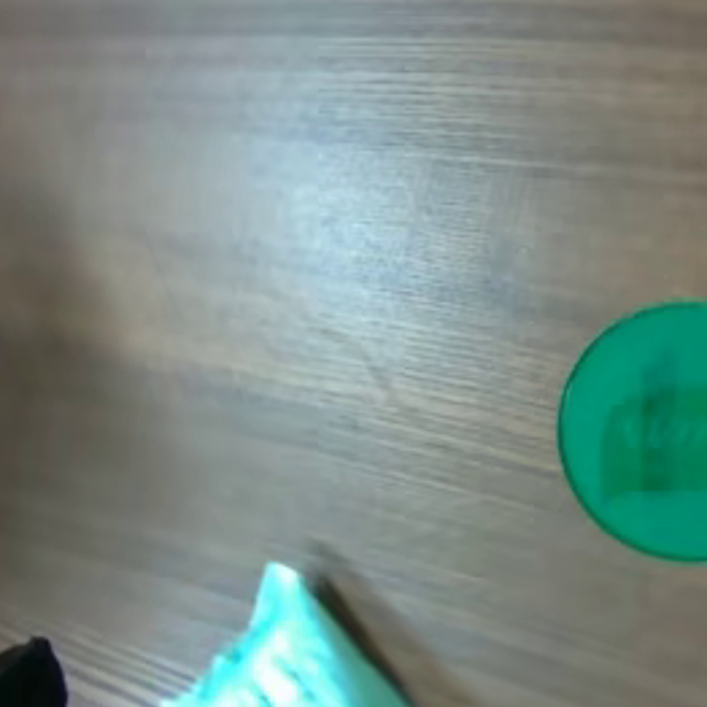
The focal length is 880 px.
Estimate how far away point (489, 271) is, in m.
0.325
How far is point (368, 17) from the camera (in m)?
0.345
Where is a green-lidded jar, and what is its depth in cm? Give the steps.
Pixel: (692, 414)
Opposite edges: (693, 303), (693, 559)
Apparent size = 559 − 303 = 256 px
Physical size ≈ 6.2 cm
Distance from the camera = focal length × physical size ÷ apparent size = 880 × 6.2 ÷ 256 = 21.3 cm
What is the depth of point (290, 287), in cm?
35.0
